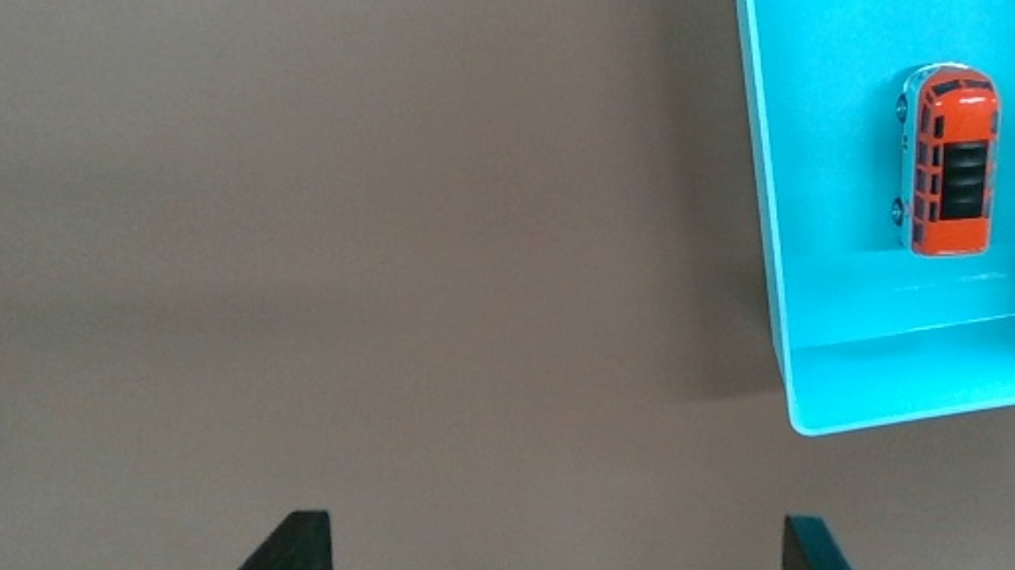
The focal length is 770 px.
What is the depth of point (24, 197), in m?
0.540
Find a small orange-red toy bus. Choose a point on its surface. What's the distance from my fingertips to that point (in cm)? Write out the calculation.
Where the fingertips would meet: at (563, 533), depth: about 16.4 cm
Small orange-red toy bus: at (948, 106), depth: about 46.7 cm
Forward = object depth - fingertip depth = 46.7 - 16.4 = 30.3 cm
Right of the fingertips: about 21.5 cm
Down from the fingertips: about -15.0 cm
Distance = sqrt(forward^2 + right^2 + down^2) = sqrt(30.3^2 + 21.5^2 + (-15.0)^2) = 40.1 cm
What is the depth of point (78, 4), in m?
0.499
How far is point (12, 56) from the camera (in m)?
0.509
